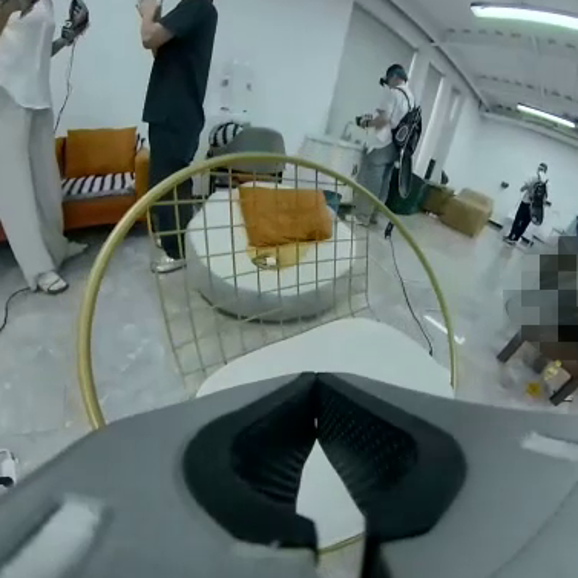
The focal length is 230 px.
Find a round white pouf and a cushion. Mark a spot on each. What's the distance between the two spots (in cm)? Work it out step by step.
Round white pouf: at (243, 290), depth ~ 95.3 cm
Cushion: at (278, 216), depth ~ 127.6 cm
Offset in the image plane ~ 39.0 cm
Depth offset = 127.6 - 95.3 = 32.3 cm
Straight-line distance = sqrt(offset in the image plane**2 + depth offset**2) = sqrt(39.0**2 + 32.3**2) = 50.6 cm
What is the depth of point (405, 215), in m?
3.35
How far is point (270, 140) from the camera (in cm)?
121.8
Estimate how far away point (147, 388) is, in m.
0.65
